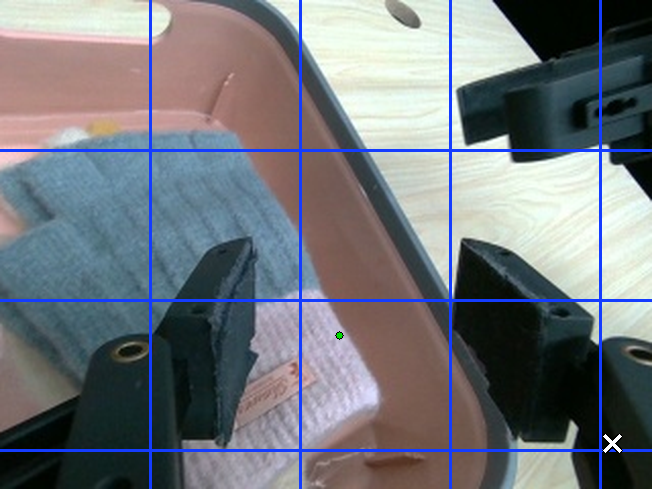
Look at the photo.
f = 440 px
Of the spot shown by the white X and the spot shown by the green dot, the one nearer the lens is the spot shown by the white X.
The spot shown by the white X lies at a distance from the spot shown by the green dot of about eleven centimetres.
